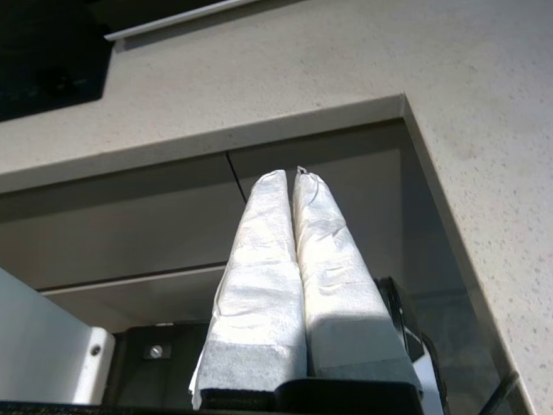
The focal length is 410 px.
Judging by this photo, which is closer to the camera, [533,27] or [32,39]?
[533,27]

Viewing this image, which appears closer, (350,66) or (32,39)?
(350,66)

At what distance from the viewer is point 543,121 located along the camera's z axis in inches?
16.70

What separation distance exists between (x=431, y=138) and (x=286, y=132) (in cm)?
16.6

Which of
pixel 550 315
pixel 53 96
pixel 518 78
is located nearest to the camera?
pixel 550 315

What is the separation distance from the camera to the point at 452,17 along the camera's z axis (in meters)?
0.529

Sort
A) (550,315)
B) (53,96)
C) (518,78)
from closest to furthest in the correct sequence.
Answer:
(550,315)
(518,78)
(53,96)

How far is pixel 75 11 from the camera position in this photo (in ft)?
2.320

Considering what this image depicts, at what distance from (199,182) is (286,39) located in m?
0.237

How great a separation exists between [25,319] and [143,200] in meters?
0.306

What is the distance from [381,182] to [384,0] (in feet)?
0.834

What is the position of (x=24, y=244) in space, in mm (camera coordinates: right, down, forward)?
(-456, 68, 699)

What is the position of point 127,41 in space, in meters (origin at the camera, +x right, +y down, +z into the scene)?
(-0.239, -0.265, 0.629)

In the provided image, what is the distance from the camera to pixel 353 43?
1.752ft

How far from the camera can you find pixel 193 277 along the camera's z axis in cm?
87.4

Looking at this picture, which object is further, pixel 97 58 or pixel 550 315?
pixel 97 58

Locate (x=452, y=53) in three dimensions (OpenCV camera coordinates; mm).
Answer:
(208, -183, 495)

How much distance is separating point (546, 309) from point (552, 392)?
61 millimetres

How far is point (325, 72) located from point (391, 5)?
0.151 m

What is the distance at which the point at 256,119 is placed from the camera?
0.487 m

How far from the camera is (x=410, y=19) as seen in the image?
0.541 meters

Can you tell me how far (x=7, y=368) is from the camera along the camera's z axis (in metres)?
0.309

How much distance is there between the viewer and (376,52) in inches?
20.40
